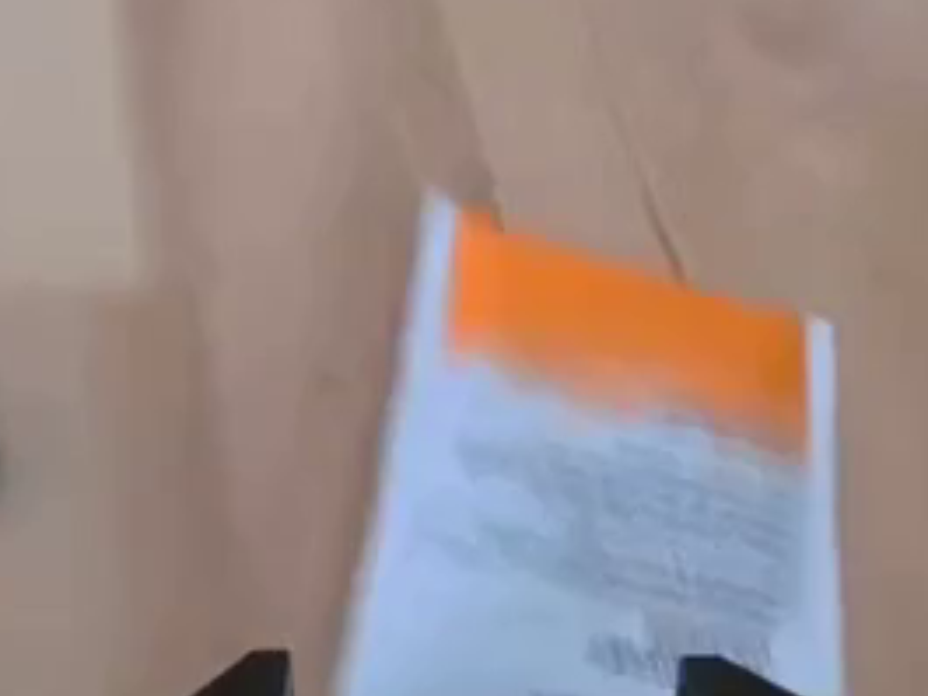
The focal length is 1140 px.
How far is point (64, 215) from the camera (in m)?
0.15
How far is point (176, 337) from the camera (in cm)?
15.1
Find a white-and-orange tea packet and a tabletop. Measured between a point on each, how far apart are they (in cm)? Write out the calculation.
White-and-orange tea packet: pixel (607, 543), depth ≈ 15.1 cm
Tabletop: pixel (166, 295), depth ≈ 15.3 cm
Difference in the image plane ≈ 6.8 cm
Depth difference = 15.3 - 15.1 = 0.2 cm
Straight-line distance = sqrt(difference in the image plane^2 + depth difference^2) = sqrt(6.8^2 + 0.2^2) = 6.8 cm
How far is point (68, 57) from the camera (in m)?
0.16
